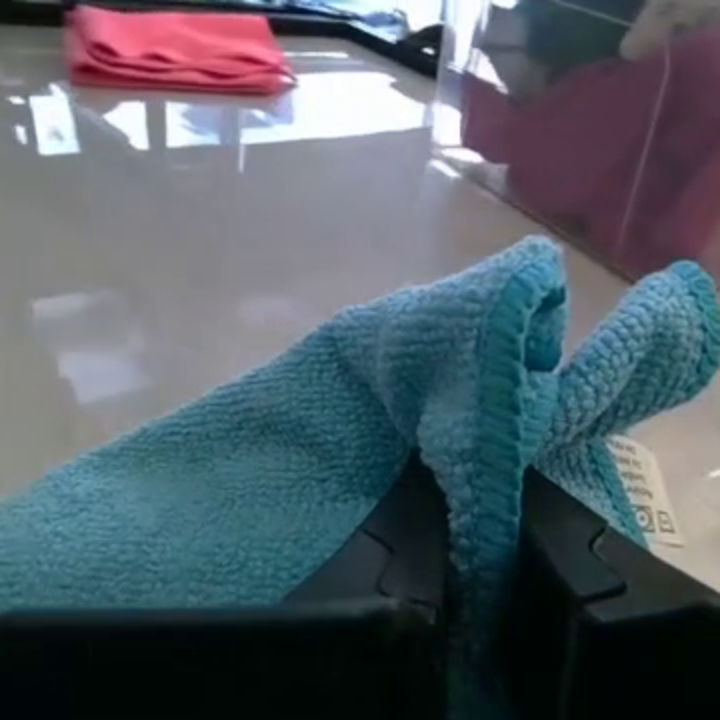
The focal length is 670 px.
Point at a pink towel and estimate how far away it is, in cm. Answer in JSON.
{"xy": [159, 51], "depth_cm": 49.1}
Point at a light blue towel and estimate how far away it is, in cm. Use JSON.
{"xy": [199, 513], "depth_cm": 11.9}
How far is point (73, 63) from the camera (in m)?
0.442
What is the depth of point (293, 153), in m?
0.409
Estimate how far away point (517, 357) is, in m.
0.088
